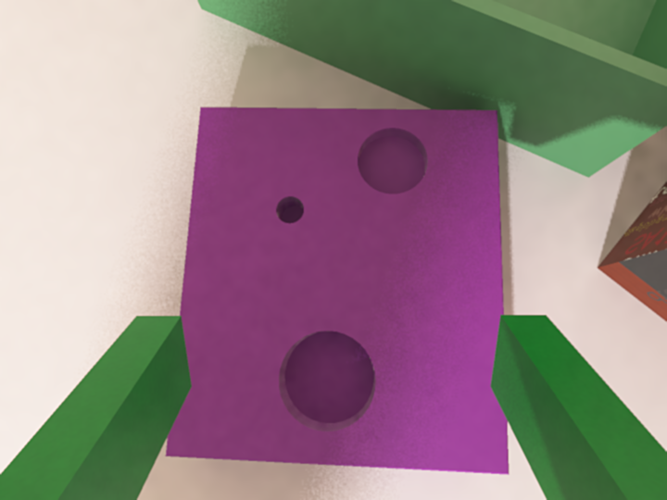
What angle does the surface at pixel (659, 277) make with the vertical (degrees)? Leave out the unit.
0
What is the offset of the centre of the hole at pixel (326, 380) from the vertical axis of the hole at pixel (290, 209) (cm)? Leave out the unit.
5.0
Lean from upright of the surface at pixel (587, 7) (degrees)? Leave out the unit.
90
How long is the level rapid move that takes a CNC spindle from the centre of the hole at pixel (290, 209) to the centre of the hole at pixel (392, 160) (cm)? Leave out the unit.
3.4
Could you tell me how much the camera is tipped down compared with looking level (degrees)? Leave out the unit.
79
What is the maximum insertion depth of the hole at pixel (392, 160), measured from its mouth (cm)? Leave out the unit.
0.6
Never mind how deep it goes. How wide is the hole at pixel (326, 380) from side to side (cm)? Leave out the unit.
2.7
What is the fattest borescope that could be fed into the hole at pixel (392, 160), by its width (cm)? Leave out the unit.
2.1
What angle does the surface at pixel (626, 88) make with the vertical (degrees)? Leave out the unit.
0
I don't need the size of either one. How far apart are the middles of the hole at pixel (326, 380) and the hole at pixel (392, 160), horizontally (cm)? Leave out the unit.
6.7
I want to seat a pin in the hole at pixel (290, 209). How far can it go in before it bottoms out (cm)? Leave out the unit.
1.0
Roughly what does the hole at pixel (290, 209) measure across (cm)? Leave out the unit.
0.8
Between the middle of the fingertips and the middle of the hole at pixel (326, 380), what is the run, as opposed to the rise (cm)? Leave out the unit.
1.0
